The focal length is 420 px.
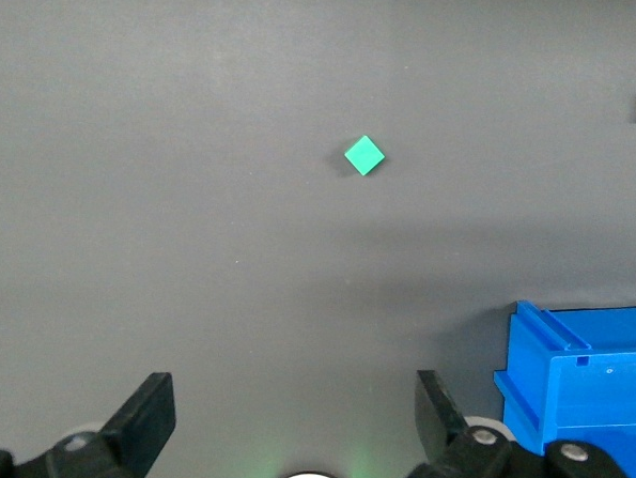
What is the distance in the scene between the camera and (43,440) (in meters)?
0.668

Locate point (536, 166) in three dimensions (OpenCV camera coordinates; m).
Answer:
(0.289, -0.096, 0.543)

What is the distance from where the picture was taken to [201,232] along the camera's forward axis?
1.881 feet

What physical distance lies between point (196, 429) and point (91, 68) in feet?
1.785

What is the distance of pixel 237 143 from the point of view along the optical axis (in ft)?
1.775

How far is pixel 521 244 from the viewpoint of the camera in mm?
571

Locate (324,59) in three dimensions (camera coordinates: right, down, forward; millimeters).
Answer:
(8, -222, 512)

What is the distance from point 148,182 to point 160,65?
0.149m

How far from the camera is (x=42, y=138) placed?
542mm

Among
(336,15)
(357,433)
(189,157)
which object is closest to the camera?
(336,15)

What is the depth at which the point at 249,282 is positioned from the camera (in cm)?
59.2

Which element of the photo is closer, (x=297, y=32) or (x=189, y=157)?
(x=297, y=32)

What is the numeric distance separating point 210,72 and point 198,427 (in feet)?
1.743

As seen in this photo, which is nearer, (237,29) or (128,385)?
(237,29)

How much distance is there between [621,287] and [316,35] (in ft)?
1.796

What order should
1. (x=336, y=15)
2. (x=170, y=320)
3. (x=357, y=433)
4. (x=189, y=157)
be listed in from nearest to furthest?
(x=336, y=15)
(x=189, y=157)
(x=170, y=320)
(x=357, y=433)

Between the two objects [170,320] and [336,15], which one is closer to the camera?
[336,15]

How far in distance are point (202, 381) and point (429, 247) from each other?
0.396m

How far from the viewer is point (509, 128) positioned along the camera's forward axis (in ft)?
1.743

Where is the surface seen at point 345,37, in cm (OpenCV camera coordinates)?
(3.4, -24.6, 50.5)

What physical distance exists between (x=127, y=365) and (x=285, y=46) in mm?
512

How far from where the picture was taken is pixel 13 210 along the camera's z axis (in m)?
0.568

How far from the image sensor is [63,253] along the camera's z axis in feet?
1.916
